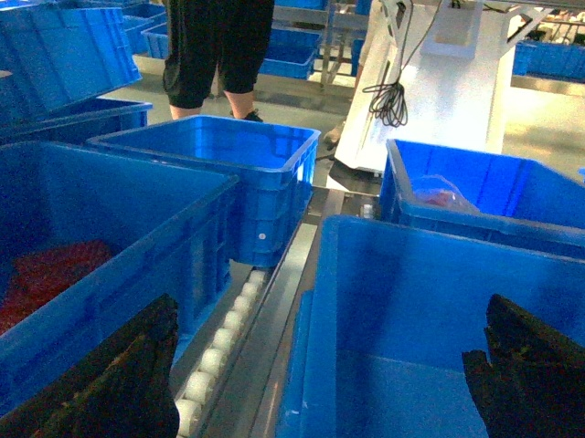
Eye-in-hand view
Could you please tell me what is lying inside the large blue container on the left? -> A dark red item
What is the depth value of pixel column 146, row 390? Roughly is fine. Reply in plain English. -> Measured from the camera, pixel column 146, row 390 is 8 centimetres away.
At what distance from the camera does the roller rail @ column 228, row 328 appear? Roughly is fine. Reply in plain English. -> The camera is separated from the roller rail @ column 228, row 328 by 48 centimetres.
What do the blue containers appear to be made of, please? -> Plastic
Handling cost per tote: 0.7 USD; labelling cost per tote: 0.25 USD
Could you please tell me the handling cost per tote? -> The handling cost is 0.7 USD per tote.
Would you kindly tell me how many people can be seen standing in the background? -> There is one person standing in the background.
